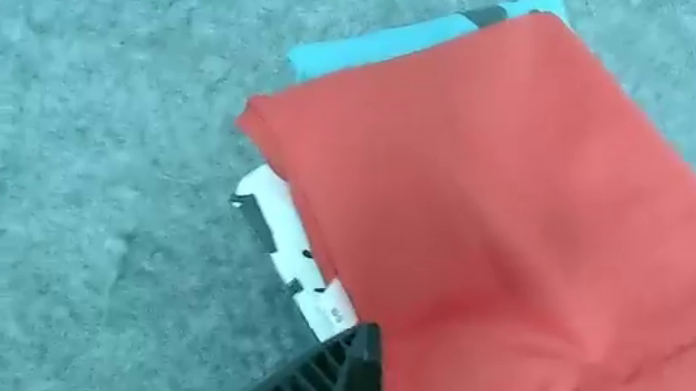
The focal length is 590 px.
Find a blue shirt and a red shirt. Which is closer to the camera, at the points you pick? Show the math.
Blue shirt: pixel (376, 50), depth ≈ 26.7 cm
Red shirt: pixel (518, 220), depth ≈ 20.9 cm
Comparison: 20.9 < 26.7
Answer: red shirt
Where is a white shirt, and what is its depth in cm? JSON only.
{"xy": [286, 252], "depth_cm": 21.3}
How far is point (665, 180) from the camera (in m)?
0.220
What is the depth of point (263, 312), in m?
0.254
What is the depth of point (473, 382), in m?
0.194
